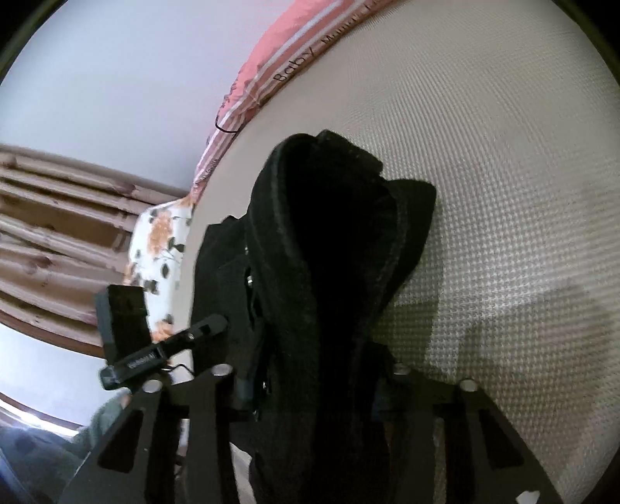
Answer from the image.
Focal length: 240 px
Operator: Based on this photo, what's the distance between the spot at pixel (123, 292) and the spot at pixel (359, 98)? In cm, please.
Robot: 31.5
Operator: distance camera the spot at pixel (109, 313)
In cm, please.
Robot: 17.9
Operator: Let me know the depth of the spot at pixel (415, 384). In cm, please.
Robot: 6.9
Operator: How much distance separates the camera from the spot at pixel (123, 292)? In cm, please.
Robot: 21.0
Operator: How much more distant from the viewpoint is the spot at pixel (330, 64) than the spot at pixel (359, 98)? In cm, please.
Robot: 6.1
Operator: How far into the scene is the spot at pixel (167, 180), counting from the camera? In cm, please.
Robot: 103.6
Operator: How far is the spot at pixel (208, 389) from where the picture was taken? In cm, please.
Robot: 6.7
